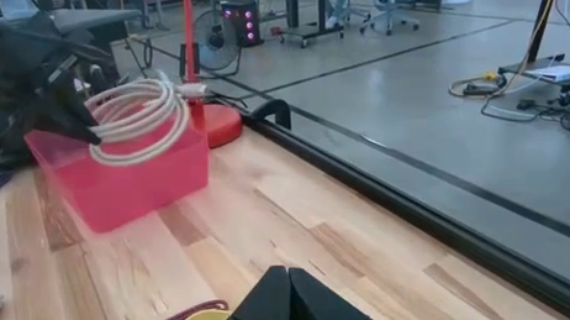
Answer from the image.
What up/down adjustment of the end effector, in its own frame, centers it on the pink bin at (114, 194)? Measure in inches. 3.2 inches down.
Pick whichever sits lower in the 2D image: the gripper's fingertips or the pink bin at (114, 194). The gripper's fingertips.
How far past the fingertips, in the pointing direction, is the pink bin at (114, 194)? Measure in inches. 13.5 inches.
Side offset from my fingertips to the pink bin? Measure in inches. 6.6 inches left.
